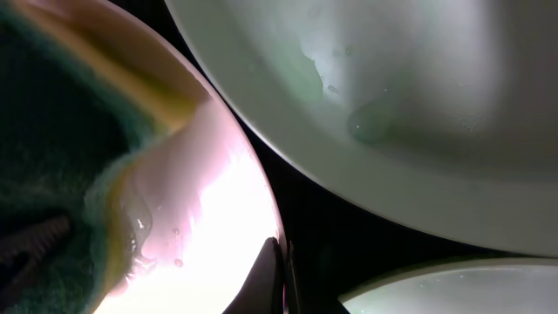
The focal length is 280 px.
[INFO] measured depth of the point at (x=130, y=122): 9.3 centimetres
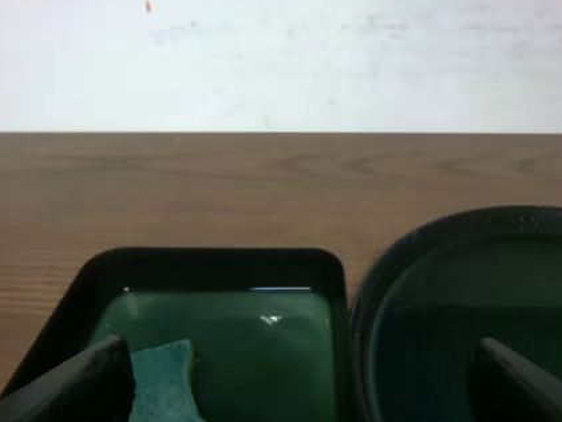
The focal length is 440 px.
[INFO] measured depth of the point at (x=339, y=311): 30.7 centimetres
